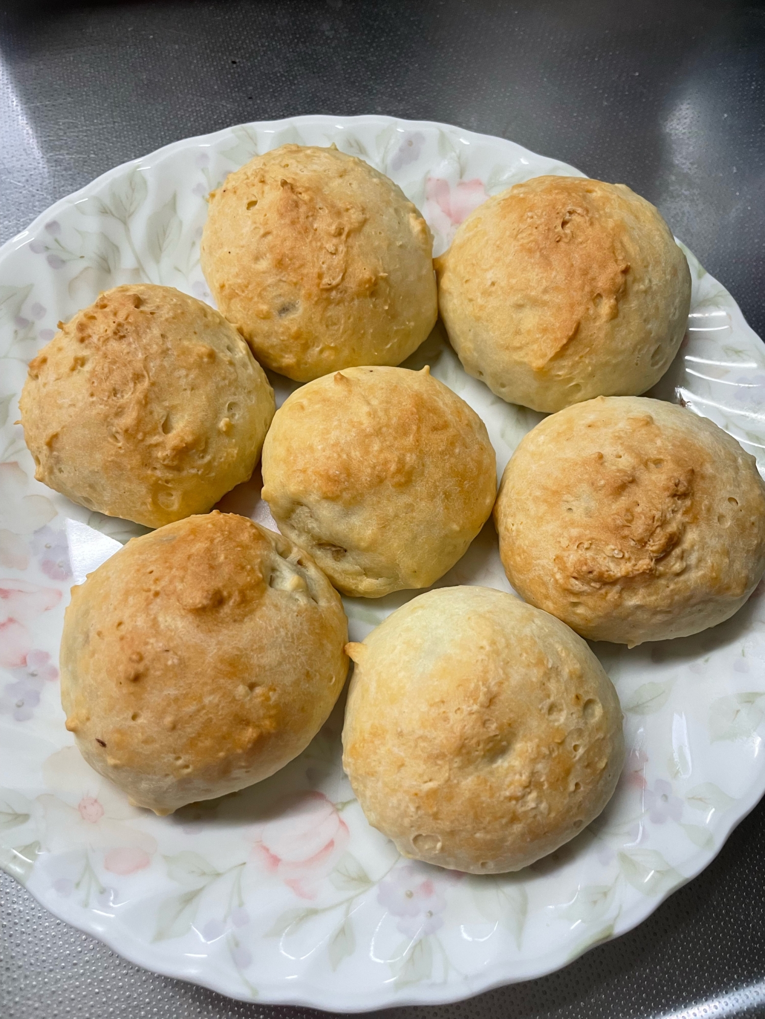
In reality, the baked bun at <200, 660> is 7.2 centimeters wide.
The camera sees the baked bun at <200, 660> at a depth of 23.9 centimeters.
